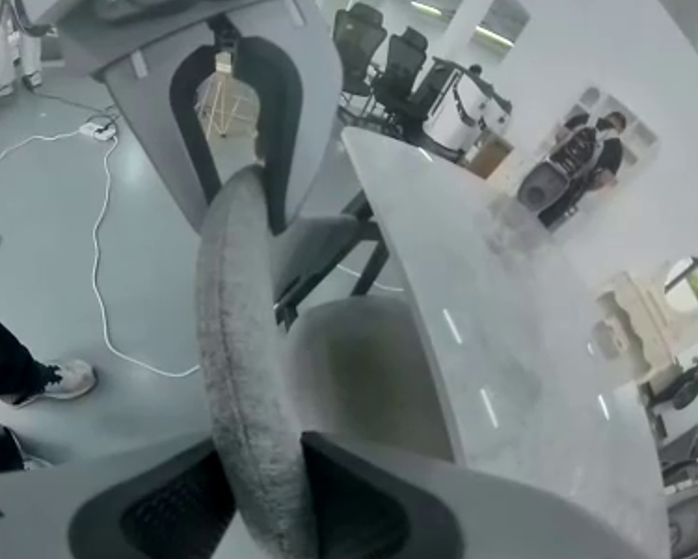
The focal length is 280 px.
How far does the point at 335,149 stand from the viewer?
7.387ft

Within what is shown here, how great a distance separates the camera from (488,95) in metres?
2.738

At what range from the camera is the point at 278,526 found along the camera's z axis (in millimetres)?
67

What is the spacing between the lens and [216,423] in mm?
76

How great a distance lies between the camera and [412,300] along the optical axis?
230 mm

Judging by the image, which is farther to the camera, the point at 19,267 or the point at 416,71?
the point at 416,71

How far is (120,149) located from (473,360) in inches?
65.28

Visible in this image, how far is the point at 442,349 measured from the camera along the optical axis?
0.684 feet

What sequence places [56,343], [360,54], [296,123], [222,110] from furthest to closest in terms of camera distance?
[360,54]
[222,110]
[56,343]
[296,123]

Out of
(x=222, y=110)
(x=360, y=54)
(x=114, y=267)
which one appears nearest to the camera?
(x=114, y=267)

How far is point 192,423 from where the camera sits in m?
0.652

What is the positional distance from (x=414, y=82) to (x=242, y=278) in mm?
3461

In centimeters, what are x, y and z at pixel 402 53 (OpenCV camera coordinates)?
(65.3, -224.8, 245.2)

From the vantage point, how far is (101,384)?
0.552 meters

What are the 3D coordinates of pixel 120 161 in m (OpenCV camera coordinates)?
(-1.073, -0.609, 1.003)

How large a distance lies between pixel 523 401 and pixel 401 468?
216mm

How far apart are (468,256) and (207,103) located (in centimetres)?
187.3

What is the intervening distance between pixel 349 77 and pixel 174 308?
272.0cm

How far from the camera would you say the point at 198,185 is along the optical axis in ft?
0.362

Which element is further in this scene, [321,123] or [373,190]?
[373,190]

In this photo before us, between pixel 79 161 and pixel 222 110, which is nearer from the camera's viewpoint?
pixel 79 161

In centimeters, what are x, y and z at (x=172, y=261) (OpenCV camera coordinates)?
(-64.3, -7.2, 88.4)

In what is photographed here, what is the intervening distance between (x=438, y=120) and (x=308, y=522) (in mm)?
3465
